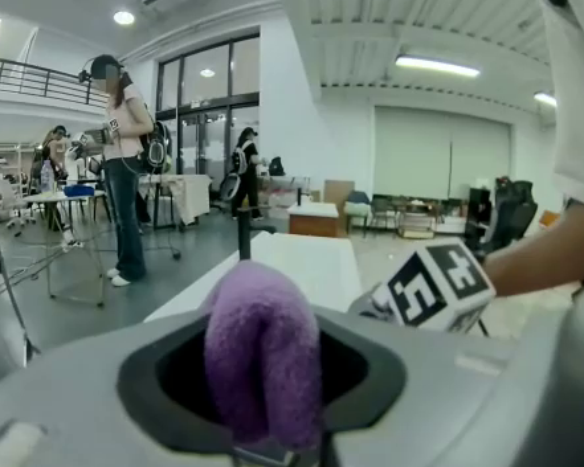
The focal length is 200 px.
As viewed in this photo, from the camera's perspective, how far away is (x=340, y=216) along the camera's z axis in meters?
4.156

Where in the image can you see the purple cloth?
(262, 349)

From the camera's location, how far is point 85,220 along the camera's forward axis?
2.218 m

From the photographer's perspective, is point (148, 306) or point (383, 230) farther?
point (383, 230)

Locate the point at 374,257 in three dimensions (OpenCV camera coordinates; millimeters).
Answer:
(1177, 352, 2870)

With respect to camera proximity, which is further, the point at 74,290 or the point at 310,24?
the point at 310,24

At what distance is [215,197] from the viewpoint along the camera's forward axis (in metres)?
3.896

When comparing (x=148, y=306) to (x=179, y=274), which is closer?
(x=148, y=306)

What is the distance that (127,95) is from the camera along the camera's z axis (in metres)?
0.748

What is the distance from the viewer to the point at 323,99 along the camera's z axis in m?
3.607

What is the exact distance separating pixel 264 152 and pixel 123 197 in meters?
3.496

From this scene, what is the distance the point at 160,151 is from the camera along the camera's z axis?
107.8cm

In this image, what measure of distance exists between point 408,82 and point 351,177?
2.251 m

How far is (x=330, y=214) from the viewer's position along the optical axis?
1615mm

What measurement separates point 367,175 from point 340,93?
1.782 meters

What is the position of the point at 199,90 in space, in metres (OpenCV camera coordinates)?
(-2.306, -3.731, 4.008)

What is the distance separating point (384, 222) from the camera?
4124mm

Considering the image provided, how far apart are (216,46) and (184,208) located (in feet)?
15.913
